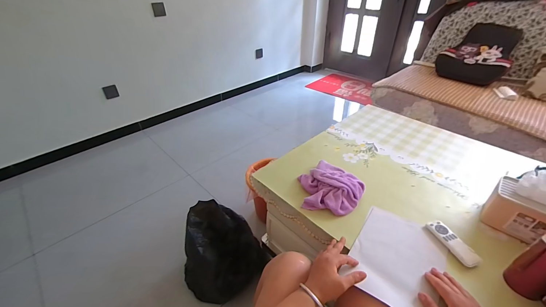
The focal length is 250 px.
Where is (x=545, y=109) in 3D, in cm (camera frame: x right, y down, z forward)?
(146.0, -23.7, 133.8)

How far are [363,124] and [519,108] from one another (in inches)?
37.78

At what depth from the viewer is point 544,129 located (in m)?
1.170

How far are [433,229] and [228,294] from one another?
2.398 feet

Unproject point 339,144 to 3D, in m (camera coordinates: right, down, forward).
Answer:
(0.259, -0.033, 0.968)

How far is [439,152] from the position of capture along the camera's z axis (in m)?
0.922

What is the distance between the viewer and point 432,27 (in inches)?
82.80

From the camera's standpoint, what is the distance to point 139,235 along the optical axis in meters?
1.339

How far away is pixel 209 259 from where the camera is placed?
950 mm

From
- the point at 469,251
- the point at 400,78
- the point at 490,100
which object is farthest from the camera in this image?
the point at 400,78

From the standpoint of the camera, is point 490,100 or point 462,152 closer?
point 462,152

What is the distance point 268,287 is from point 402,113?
136.6 cm

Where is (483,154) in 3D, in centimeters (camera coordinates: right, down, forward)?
(75.2, 0.5, 89.1)

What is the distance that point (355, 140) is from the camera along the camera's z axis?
0.993 meters

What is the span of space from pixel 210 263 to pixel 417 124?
3.357ft

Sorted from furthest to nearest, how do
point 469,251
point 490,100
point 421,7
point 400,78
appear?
point 421,7, point 400,78, point 490,100, point 469,251

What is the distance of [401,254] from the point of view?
599mm

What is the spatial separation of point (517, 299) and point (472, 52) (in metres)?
1.686

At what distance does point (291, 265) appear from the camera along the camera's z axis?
56.4 cm

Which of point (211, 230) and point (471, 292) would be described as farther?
point (211, 230)

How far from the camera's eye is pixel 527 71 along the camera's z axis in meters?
1.554

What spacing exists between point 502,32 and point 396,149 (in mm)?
1381

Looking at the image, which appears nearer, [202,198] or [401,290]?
[401,290]
